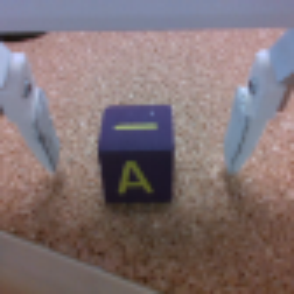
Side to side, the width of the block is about 0.03 m.
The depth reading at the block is 0.16 m.
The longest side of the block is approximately 0.04 m.
